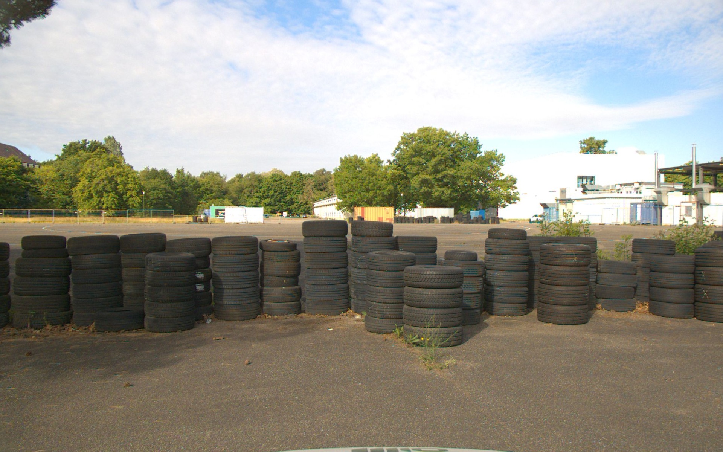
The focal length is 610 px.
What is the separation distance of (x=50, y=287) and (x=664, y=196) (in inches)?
3178

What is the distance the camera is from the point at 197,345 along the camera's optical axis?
6.86 metres

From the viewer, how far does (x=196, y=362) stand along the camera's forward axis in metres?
6.14

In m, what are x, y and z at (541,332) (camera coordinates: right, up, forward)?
(2.19, -1.32, 7.65)

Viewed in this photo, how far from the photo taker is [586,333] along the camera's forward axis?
24.8ft

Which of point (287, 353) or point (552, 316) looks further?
point (552, 316)

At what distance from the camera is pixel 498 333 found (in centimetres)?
754

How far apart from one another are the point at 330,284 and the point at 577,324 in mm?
3411

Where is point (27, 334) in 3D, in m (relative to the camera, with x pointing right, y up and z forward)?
(-4.36, -1.37, 7.80)

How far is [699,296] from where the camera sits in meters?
9.08

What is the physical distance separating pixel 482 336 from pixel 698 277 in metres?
4.06

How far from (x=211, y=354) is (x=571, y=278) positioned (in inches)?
187

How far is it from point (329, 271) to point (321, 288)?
0.27m

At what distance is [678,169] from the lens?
259 ft

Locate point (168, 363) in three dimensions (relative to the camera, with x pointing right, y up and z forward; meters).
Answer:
(-1.99, -1.34, 6.07)

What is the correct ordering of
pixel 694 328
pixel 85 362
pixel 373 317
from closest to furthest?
1. pixel 85 362
2. pixel 373 317
3. pixel 694 328

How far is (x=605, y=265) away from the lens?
9.74m

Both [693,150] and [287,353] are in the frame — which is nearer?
[287,353]

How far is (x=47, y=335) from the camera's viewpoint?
25.2 ft

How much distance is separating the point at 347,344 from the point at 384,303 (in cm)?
74

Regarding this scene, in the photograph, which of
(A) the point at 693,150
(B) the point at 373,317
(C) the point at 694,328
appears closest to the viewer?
(B) the point at 373,317

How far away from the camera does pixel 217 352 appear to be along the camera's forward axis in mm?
6578

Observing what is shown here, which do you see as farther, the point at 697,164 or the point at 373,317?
the point at 697,164
